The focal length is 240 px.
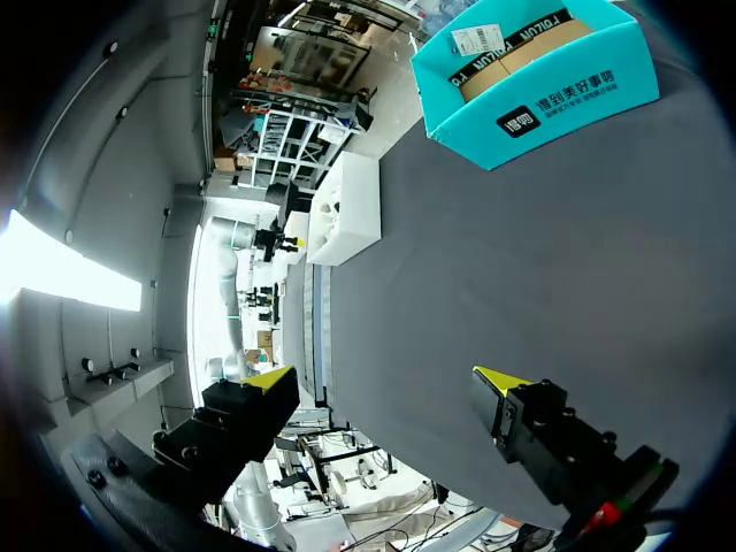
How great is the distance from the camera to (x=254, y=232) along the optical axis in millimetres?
782

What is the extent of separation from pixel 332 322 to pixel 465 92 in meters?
1.00

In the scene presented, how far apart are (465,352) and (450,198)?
0.32 m

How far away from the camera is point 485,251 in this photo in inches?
16.08

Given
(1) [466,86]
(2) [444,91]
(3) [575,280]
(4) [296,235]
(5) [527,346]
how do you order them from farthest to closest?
1. (4) [296,235]
2. (1) [466,86]
3. (2) [444,91]
4. (5) [527,346]
5. (3) [575,280]

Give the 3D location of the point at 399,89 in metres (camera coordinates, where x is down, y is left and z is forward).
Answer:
(-2.335, -0.172, 2.216)

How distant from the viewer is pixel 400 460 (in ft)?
1.84

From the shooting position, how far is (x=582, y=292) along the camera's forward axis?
0.25 meters

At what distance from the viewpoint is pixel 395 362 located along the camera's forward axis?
630 mm

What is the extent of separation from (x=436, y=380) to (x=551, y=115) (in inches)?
21.36

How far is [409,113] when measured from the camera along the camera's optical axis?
2025 millimetres

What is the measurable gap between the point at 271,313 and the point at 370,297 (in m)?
3.73

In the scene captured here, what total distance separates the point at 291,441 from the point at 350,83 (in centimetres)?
607.2

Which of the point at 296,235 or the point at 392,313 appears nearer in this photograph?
the point at 392,313

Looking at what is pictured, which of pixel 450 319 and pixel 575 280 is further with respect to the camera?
pixel 450 319

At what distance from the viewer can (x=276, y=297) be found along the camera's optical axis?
3.69 m

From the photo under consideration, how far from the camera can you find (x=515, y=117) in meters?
0.25

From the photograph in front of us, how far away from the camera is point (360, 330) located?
2.683 ft

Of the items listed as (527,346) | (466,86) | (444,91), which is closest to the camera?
(527,346)

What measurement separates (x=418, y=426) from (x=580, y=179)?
2.014 feet

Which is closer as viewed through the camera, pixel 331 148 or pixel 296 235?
pixel 296 235

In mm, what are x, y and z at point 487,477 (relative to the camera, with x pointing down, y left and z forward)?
(381, -199, 325)

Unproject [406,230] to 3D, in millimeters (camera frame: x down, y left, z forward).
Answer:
(-138, -56, 627)
